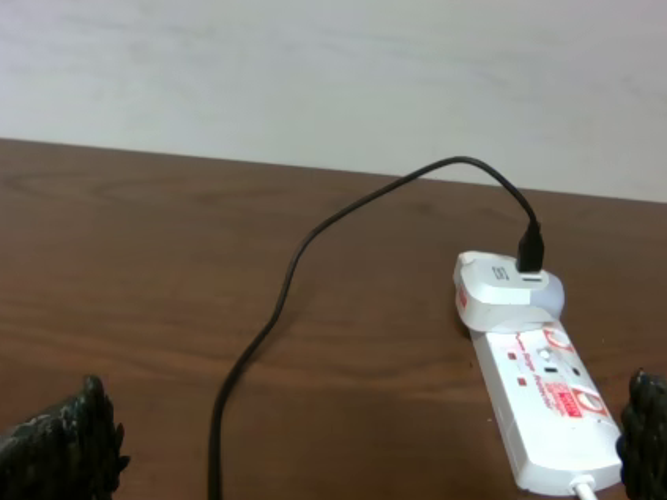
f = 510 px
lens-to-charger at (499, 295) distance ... 33.4 cm
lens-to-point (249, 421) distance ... 30.0 cm
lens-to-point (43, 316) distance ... 36.8 cm
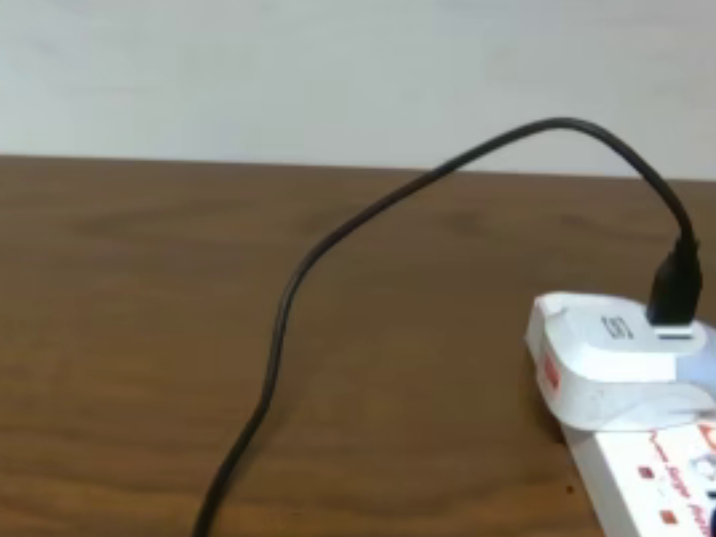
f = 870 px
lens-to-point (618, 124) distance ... 62.7 cm
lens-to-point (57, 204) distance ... 54.2 cm
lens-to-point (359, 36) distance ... 58.4 cm
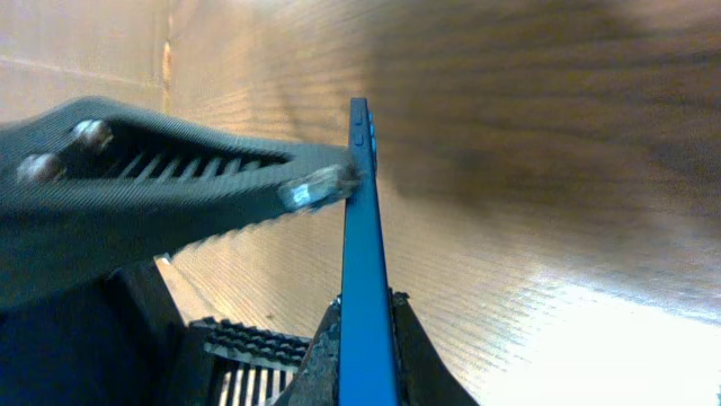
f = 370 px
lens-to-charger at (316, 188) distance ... 7.7 cm
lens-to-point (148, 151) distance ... 9.1 cm
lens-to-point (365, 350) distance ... 6.6 cm
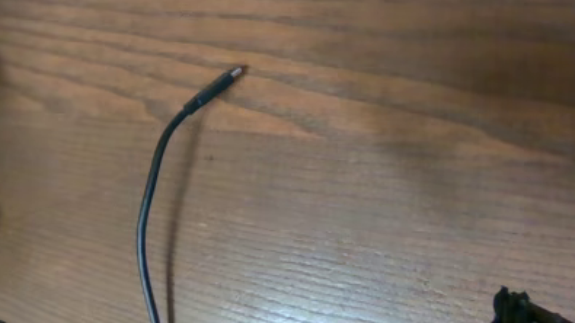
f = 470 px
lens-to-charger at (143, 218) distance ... 25.4 cm
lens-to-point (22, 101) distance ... 30.3 cm
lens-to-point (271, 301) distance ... 23.2 cm
